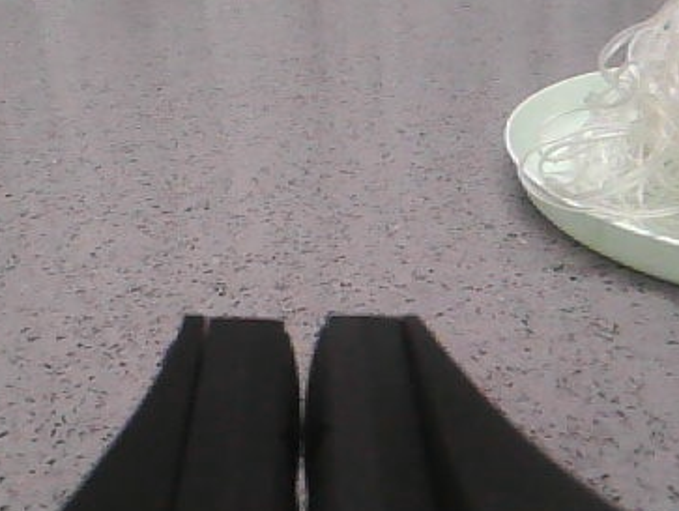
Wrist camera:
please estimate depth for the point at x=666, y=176 The point at x=666, y=176 sits about 29.6 cm away.
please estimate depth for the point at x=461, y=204 The point at x=461, y=204 sits about 34.9 cm away.
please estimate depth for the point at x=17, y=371 The point at x=17, y=371 sits about 26.8 cm away.
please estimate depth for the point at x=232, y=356 The point at x=232, y=356 sits about 10.5 cm away.
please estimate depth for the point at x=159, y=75 The point at x=159, y=75 sits about 50.8 cm away.
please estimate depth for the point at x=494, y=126 The point at x=494, y=126 sits about 41.7 cm away.
